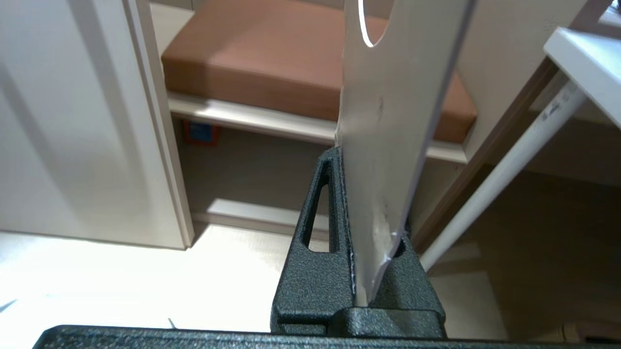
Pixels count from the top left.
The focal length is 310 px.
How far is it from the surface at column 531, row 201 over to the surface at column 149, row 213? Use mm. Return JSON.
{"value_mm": 1384}
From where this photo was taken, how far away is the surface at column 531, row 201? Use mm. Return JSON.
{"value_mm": 1260}
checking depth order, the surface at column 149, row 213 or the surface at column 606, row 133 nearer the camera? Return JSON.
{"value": "surface at column 149, row 213"}
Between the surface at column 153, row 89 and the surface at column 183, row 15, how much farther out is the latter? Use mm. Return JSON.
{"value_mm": 413}
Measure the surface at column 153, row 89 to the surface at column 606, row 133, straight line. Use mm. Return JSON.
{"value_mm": 1588}
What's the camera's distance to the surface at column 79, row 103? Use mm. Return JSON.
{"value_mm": 536}
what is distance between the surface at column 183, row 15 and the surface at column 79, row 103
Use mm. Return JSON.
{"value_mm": 539}
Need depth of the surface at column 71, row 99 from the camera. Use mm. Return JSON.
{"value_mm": 530}
